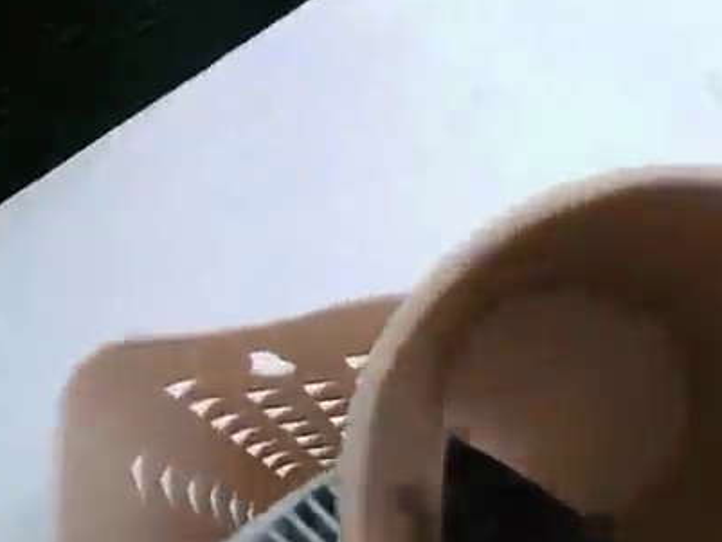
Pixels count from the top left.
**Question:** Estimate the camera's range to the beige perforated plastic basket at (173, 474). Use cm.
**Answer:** approximately 22.4 cm

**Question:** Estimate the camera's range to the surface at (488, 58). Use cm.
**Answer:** approximately 39.3 cm

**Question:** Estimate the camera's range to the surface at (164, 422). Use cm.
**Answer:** approximately 21.8 cm

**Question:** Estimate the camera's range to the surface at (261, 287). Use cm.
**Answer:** approximately 36.9 cm

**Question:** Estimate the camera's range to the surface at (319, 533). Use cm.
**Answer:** approximately 10.8 cm

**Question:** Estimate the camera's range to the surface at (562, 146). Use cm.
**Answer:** approximately 36.3 cm

